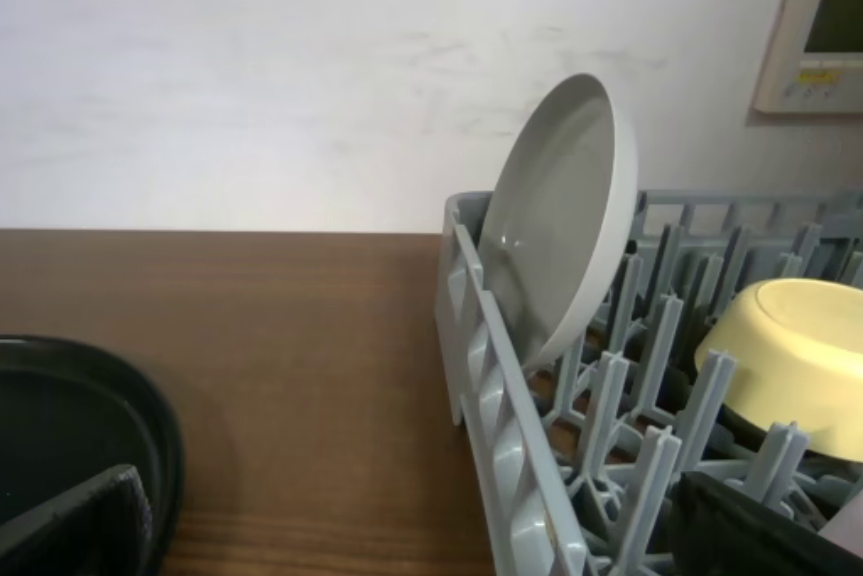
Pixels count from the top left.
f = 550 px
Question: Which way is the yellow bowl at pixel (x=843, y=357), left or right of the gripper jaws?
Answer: Right!

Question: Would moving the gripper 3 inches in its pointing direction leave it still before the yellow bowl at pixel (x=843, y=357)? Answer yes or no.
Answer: yes

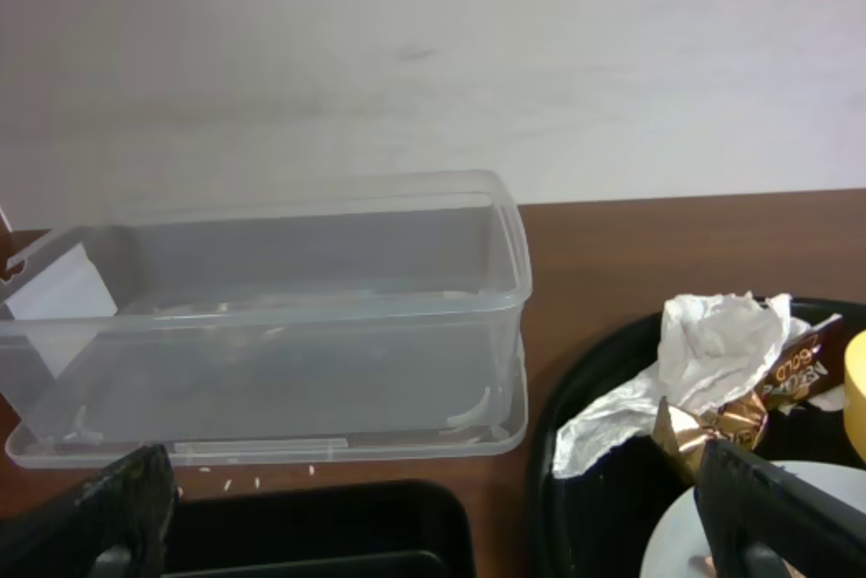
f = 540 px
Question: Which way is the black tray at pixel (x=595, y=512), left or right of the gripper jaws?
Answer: Right!

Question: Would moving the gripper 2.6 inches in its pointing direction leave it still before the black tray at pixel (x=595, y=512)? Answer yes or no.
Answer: yes

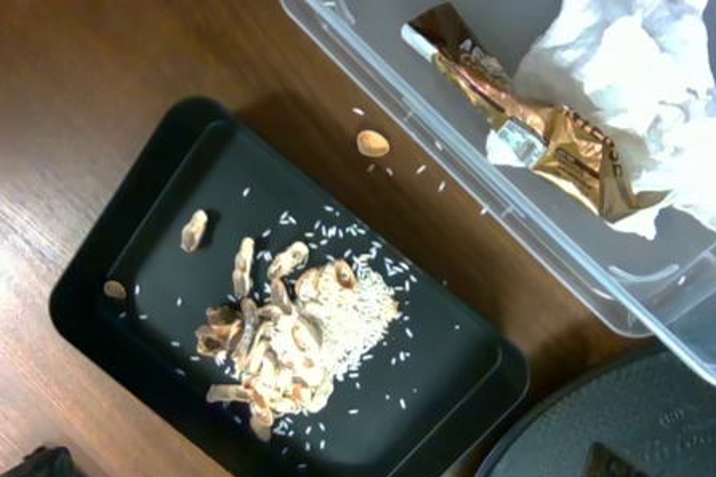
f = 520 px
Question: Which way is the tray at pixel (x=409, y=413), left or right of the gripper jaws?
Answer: Right!

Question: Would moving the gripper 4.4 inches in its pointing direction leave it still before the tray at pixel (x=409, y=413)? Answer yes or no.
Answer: yes

